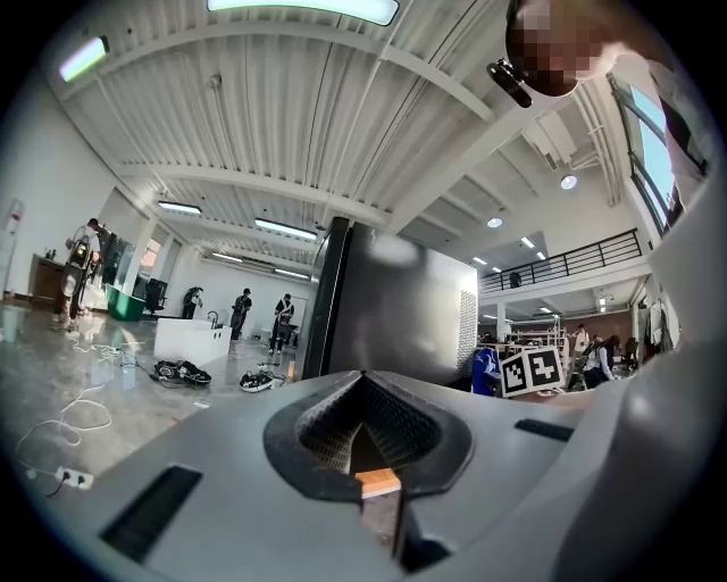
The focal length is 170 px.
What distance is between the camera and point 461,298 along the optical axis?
371 mm

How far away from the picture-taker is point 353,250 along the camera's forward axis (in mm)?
297

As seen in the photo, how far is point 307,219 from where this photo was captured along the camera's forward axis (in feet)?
10.388

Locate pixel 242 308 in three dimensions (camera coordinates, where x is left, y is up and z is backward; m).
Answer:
(3.234, -0.555, -4.132)

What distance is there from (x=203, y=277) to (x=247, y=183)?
3705 mm

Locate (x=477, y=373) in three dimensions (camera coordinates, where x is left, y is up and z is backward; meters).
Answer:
(-0.269, -0.197, -0.328)

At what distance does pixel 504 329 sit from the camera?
276.5 centimetres

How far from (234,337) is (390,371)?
5.226 m

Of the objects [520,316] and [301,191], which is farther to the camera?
[520,316]

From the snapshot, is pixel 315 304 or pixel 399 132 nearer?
pixel 315 304

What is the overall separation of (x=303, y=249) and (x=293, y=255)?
721mm

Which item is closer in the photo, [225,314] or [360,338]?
[360,338]

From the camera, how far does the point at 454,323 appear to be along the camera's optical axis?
350 mm

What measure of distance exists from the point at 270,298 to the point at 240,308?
89.4 cm

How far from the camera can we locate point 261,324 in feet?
14.580

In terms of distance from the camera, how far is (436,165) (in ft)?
5.174

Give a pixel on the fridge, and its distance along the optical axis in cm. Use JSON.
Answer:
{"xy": [391, 314], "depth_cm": 29.8}

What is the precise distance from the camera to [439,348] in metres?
0.323
